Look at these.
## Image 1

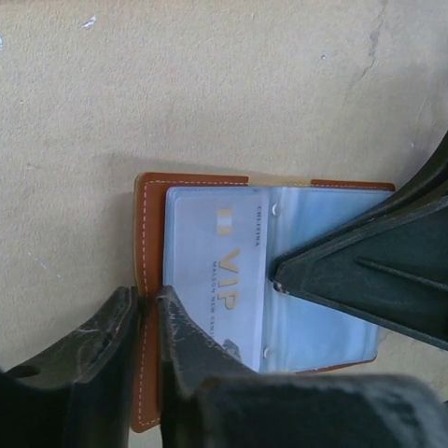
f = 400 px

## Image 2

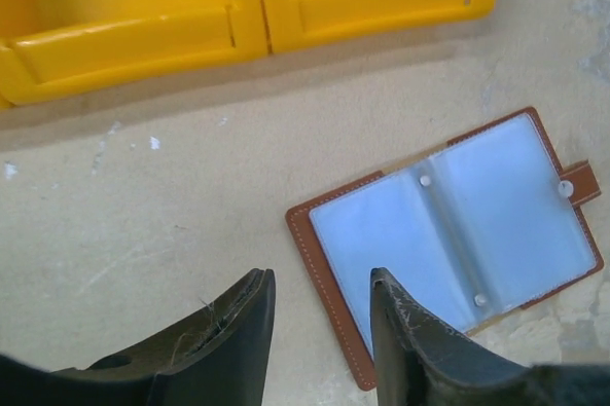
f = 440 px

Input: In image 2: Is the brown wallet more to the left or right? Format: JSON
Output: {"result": "right"}
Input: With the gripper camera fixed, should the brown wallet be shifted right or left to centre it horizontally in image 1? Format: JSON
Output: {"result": "right"}
